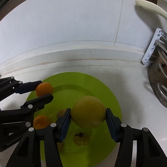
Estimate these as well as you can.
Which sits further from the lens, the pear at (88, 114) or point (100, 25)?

Point (100, 25).

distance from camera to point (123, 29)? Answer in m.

0.172 m.

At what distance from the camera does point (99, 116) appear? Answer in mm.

92 mm.

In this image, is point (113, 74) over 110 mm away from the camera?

Yes.

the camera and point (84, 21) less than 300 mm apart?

Yes.

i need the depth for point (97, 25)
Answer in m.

0.172 m.

